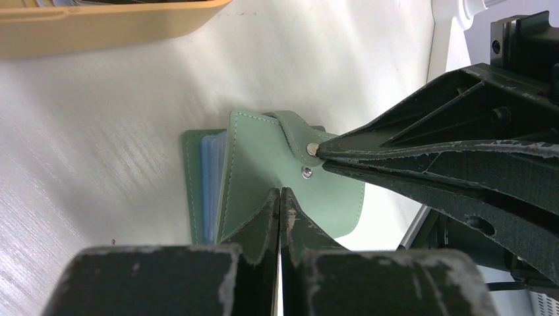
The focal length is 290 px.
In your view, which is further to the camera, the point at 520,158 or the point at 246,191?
the point at 246,191

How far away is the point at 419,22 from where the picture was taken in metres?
0.309

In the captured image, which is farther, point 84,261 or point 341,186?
point 341,186

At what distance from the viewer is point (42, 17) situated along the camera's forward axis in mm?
77

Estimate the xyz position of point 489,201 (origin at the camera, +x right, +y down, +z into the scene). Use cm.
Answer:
(7.0, 1.4, 9.7)

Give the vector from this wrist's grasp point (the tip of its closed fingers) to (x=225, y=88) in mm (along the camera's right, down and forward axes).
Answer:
(-30, -58, 9)

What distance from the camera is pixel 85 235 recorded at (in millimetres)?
116

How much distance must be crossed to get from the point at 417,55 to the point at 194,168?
273mm

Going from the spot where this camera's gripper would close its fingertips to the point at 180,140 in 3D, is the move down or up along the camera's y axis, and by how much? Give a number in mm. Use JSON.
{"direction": "up", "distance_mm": 28}

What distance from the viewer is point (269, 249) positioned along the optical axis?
7.4 cm

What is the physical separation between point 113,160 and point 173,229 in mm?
42

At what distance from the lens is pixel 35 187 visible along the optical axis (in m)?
0.106

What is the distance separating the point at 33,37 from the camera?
0.287 feet

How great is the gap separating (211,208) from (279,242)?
2.86 inches

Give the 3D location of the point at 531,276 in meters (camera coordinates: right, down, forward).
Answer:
(0.208, 0.099, 0.237)

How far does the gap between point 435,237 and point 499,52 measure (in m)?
0.233

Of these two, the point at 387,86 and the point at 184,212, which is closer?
the point at 184,212

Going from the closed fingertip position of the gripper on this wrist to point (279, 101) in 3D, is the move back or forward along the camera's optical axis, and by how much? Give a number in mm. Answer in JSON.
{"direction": "forward", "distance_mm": 34}

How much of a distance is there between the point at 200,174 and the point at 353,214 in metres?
0.104

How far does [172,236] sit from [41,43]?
92 millimetres

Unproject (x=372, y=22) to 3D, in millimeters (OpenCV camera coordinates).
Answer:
(79, -122, 252)

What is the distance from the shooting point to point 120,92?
0.125m

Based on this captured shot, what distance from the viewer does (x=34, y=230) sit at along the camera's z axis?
0.348 ft

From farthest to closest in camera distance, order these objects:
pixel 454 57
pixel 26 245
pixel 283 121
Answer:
pixel 454 57, pixel 283 121, pixel 26 245

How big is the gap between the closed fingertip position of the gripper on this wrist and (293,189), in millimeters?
12

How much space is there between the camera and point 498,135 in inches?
4.26

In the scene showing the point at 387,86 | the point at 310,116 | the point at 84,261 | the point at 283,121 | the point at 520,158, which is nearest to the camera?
the point at 84,261
